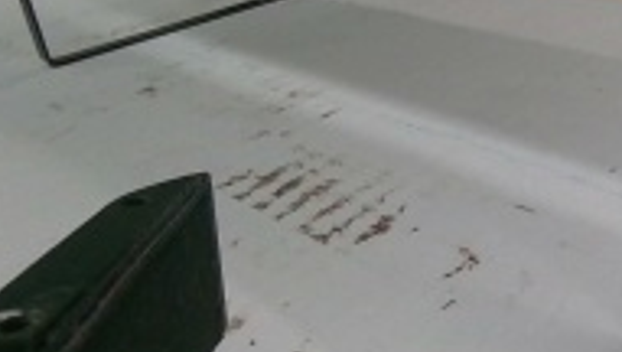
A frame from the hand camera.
Measure how much further back pixel column 385, row 206 is relative to pixel column 477, row 275. [centimeters] No need to be exact. -> 4 cm
please estimate depth for pixel column 356, row 337
[centimeters] No need to be exact. -> 18 cm
Which sits in front relative to the camera, pixel column 600, row 255 or pixel column 464, row 174? -> Pixel column 600, row 255
What's the spatial distance between pixel column 102, row 135 and pixel column 385, row 206 (centimeters)? No need to be exact. -> 14 cm
How far from pixel column 464, row 174 is pixel column 477, row 275 (centimeters)? No need to be exact. -> 6 cm
